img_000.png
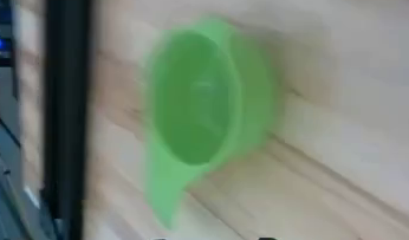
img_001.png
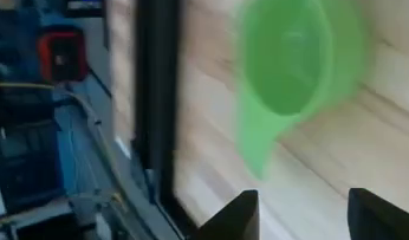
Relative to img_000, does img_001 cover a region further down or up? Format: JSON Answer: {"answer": "down"}
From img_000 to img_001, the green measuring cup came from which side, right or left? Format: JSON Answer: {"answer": "left"}
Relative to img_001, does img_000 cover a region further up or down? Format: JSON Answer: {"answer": "up"}
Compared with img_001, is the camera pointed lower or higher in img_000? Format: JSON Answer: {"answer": "higher"}
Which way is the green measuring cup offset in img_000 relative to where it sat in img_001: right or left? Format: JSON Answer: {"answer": "left"}
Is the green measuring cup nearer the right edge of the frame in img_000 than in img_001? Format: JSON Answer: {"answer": "no"}
